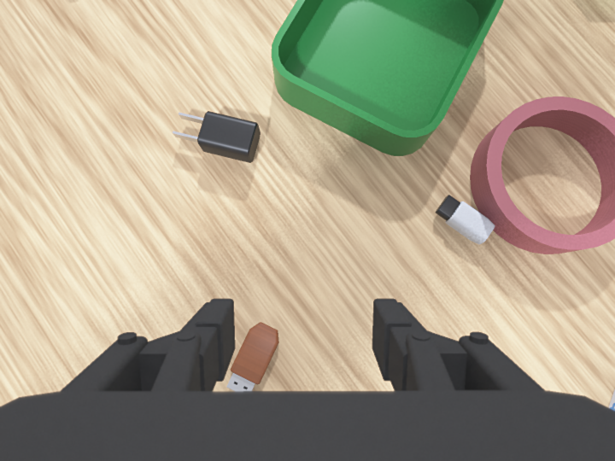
Is the tray located at <379, 64> nearer than 0.19 m to the camera or not?
Answer:
No
does the plug located at <254, 358> exceed 0.1 m in distance from the camera
Answer:
Yes
Estimate depth: the charger located at <225, 136>. Measure in m. Round it.
Answer:
Approximately 0.24 m
distance from camera to point <61, 270> (m)? Round it.
Answer:
Approximately 0.25 m
In this photo, does point <491, 215> lie less than 0.1 m from the point the shot was taken from?
Answer:
No
camera to point <445, 80> distance pls
Measure in m. Round it.
Answer:
Approximately 0.27 m
How far from the camera would you say point <371, 200> is (m)? Round it.
Answer:
Approximately 0.26 m
